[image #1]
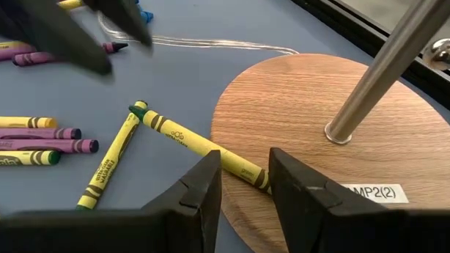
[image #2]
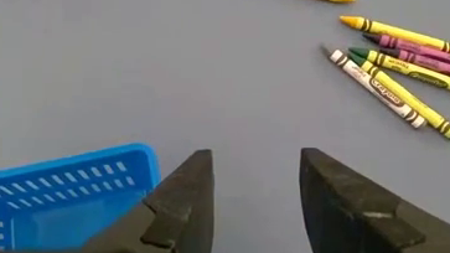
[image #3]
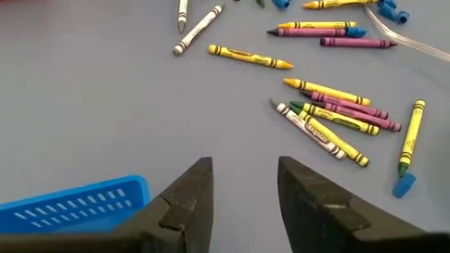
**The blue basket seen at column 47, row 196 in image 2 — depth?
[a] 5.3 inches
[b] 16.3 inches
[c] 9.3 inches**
c

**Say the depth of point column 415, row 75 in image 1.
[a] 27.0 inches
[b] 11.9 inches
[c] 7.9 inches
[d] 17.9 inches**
c

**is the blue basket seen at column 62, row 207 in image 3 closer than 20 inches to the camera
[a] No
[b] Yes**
b

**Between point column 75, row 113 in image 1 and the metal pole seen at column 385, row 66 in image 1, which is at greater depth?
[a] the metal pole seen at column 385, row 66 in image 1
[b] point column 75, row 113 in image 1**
b

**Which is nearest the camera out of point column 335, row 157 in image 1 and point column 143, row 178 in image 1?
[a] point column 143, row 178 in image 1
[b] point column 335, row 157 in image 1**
b

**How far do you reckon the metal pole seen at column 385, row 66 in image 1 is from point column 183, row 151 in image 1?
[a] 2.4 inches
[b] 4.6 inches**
b

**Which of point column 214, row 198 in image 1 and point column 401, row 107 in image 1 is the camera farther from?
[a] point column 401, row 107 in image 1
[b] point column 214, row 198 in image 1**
a

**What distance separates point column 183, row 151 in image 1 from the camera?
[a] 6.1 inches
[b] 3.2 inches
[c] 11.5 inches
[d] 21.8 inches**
a

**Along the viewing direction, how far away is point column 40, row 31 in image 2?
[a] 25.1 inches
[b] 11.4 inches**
b

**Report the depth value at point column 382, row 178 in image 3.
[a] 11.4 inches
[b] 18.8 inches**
a

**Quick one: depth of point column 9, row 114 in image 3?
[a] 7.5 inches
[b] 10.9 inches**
b

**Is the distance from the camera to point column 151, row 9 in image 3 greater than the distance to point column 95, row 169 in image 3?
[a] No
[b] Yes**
b

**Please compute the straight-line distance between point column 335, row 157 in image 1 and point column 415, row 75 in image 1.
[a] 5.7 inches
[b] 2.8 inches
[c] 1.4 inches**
a

